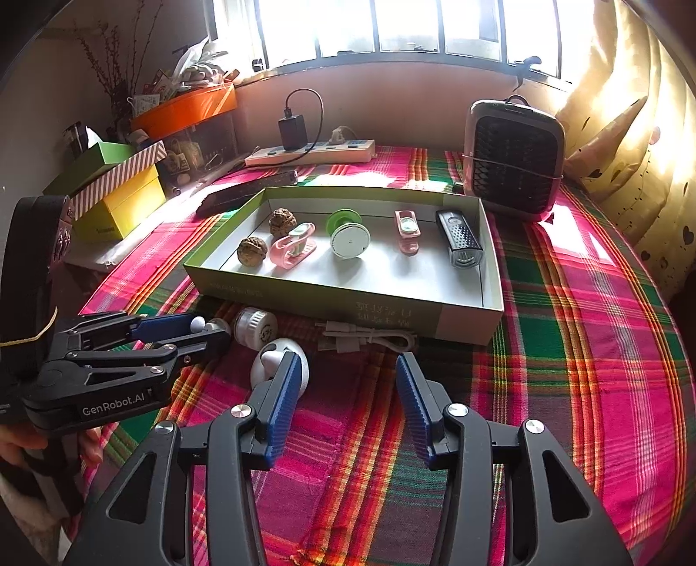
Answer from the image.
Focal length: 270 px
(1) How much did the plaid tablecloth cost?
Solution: The photo can't tell me its price.
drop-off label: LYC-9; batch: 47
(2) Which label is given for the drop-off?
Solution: LYC-9
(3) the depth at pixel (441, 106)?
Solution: approximately 44.0 cm
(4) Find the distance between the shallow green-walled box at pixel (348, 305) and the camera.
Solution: approximately 16.4 cm
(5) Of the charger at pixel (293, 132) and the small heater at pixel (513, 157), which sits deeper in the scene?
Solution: the charger
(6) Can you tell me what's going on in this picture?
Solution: A gripper's jaws face a table with a bright plaid cloth and a shallow open box of small items, while a hand holds another gripper at the left.
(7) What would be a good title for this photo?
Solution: Grippers at a Colorful Plaid Table.
